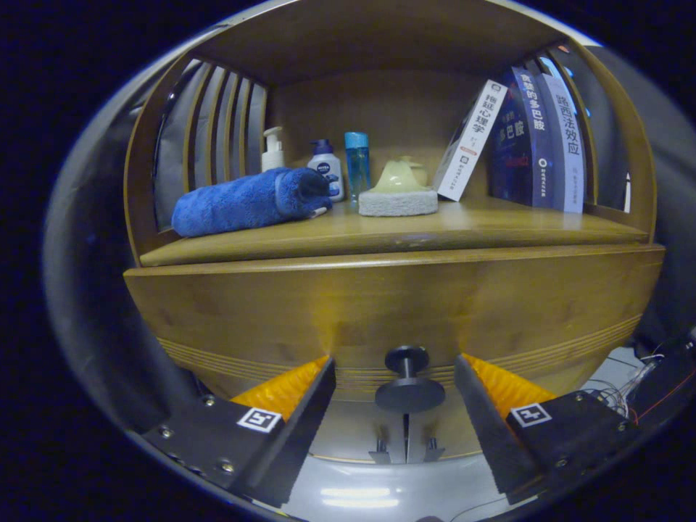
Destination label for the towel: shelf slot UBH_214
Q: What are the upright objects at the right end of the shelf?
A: Books.
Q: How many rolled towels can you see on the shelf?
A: There is one rolled towel on the shelf.
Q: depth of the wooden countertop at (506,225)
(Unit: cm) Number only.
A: 13.1
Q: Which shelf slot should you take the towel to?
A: Shelf slot UBH_214.
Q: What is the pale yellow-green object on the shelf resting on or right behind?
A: It is at the grey, sponge-like block.
